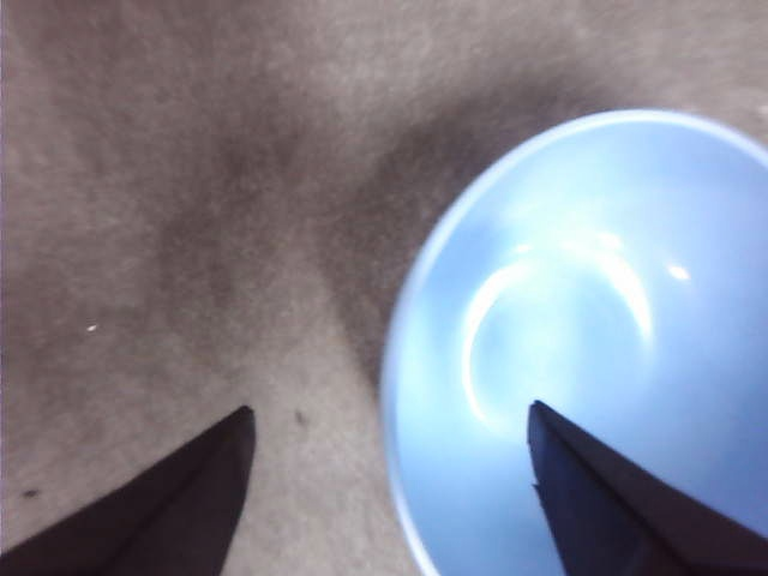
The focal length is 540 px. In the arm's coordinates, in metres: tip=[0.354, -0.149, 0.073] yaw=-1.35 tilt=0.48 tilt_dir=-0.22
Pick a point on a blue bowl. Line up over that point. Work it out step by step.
Blue bowl: at (591, 282)
Spot straight below the gripper: (397, 419)
Gap right in the picture ≈ 0.072 m
Gap up in the picture ≈ 0.035 m
Picture right, in the arm's axes = (cos(yaw), sin(yaw)) = (cos(-1.35), sin(-1.35)) = (0.219, -0.976)
Picture up, in the arm's axes = (-sin(yaw), cos(yaw)) = (0.976, 0.219)
Move = gap right × picture right + gap up × picture up = 0.072 × (0.219, -0.976) + 0.035 × (0.976, 0.219) = (0.050, -0.063) m
Goal = tip + move = (0.354, -0.149) + (0.050, -0.063) = (0.404, -0.212) m
Length of the move = √(0.050² + (-0.063)²) = 0.080 m
Lined up already (within 0.02 m)? 0.080 ≥ 0.02, so no
